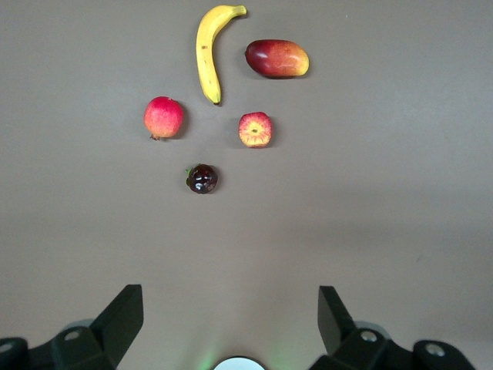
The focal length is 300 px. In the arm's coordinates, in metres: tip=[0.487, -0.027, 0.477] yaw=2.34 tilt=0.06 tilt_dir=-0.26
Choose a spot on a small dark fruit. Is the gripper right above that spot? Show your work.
Small dark fruit: pixel (202, 176)
Spot straight below the gripper: (256, 190)
Offset right in the picture ≈ -0.105 m
Offset up in the picture ≈ 0.034 m
Picture right, in the arm's axes = (cos(yaw), sin(yaw)) = (cos(2.34), sin(2.34)) = (-0.696, 0.718)
Picture up, in the arm's axes = (-sin(yaw), cos(yaw)) = (-0.718, -0.696)
Move = offset right × picture right + offset up × picture up = -0.105 × (-0.696, 0.718) + 0.034 × (-0.718, -0.696) = (0.049, -0.099) m
Goal = tip + move = (0.487, -0.027) + (0.049, -0.099) = (0.536, -0.126) m
Distance to move = √(0.049² + (-0.099)²) = 0.110 m
Lined up (within 0.02 m)? 0.110 ≥ 0.02, so no
